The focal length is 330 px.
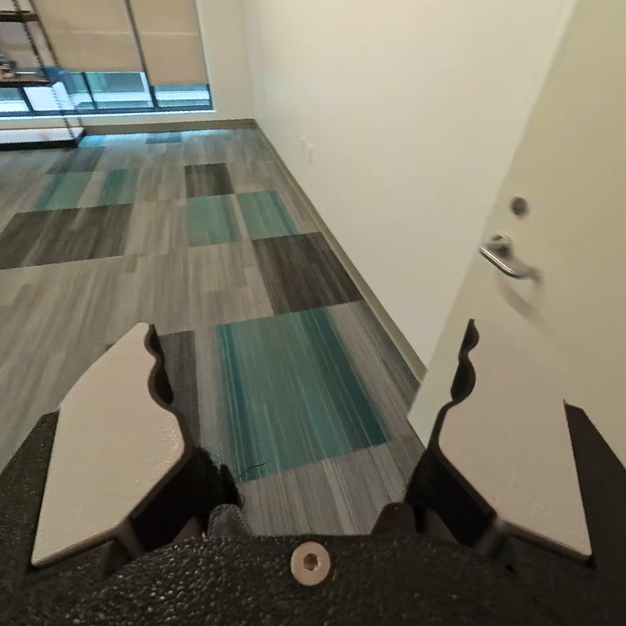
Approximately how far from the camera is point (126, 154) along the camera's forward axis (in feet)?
13.498

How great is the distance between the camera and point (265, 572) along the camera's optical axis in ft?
0.153

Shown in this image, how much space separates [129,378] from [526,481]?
3.85 inches

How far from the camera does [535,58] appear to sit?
0.884 m

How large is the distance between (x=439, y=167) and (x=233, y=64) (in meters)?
4.661

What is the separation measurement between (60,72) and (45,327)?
160.44 inches

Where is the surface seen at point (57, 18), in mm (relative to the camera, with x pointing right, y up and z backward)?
(-2920, 3338, -4013)

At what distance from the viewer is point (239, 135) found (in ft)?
15.819

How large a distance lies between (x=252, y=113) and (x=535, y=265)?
5332 mm

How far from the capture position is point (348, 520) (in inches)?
45.20

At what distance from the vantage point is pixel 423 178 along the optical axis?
139.4cm

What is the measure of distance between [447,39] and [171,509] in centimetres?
151.0

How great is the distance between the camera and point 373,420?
146.1cm

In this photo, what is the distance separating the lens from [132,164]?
3865 mm

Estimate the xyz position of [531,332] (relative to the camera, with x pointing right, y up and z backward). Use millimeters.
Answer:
(521, -50, -792)

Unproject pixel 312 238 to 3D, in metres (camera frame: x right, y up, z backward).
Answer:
(-0.006, 0.576, -2.687)

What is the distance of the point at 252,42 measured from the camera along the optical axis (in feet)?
13.935

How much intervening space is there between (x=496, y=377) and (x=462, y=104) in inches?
52.37
